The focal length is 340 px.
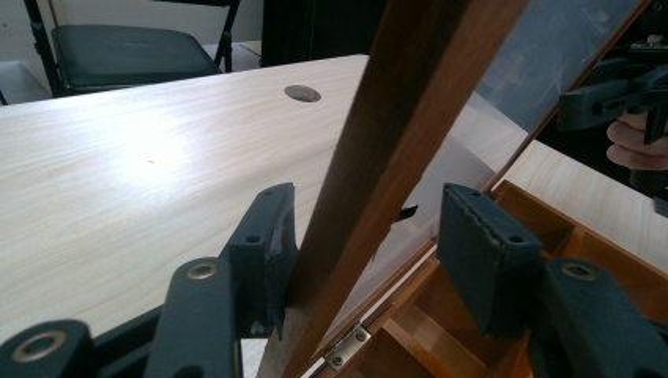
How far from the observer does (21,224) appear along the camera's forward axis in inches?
8.50

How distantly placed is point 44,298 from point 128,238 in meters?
0.053

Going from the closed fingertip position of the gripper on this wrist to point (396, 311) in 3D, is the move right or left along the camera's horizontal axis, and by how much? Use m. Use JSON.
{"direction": "right", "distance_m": 0.021}

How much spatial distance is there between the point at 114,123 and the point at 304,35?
116.9 cm

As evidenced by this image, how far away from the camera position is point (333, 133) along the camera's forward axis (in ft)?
1.281

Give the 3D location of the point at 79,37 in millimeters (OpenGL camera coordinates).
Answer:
(-673, 403, -899)

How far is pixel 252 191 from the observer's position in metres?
0.288

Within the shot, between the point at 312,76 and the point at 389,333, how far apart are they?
0.424 m

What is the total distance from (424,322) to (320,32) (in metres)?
1.291

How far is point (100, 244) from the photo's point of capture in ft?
0.714

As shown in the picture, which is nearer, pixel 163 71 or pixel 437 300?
pixel 437 300

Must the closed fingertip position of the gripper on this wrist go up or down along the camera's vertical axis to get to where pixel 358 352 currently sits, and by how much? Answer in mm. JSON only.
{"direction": "down", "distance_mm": 67}

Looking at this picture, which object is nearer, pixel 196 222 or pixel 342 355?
pixel 342 355

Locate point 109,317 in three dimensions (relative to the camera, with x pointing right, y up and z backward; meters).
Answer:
(-0.122, -0.071, -0.186)

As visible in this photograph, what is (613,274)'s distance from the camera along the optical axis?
0.247 m

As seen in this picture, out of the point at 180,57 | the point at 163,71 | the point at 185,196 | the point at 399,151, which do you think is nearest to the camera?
the point at 399,151

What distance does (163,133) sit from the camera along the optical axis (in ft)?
1.054

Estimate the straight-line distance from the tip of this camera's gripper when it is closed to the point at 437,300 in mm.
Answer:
159

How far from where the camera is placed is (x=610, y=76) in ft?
0.817

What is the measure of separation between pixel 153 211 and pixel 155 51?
0.870 m

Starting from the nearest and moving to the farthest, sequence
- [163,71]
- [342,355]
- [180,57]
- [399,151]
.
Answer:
[399,151]
[342,355]
[163,71]
[180,57]

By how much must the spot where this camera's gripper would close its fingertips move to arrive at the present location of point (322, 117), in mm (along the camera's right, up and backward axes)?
(-23, 93, -301)

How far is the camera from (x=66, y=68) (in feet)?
2.572

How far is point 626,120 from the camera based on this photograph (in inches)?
10.02

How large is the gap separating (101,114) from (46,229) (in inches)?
5.80

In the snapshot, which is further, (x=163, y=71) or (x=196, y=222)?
(x=163, y=71)

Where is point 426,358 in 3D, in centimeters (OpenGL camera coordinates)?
(4.3, -7.8, -15.5)
